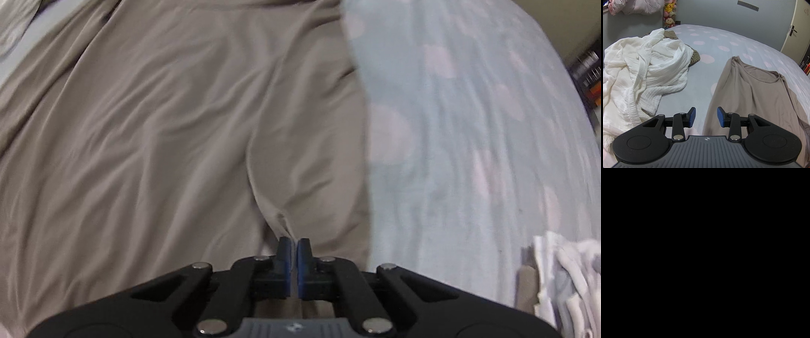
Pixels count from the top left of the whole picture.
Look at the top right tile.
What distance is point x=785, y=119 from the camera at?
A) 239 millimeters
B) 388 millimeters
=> A
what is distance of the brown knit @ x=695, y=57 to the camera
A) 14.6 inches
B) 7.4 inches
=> A
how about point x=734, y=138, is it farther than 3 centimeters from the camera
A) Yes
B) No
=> A
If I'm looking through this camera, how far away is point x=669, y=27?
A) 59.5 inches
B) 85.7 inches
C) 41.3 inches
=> A
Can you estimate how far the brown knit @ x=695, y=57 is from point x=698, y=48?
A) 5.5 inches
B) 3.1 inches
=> A
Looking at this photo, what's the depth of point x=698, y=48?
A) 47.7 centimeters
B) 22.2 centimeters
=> A
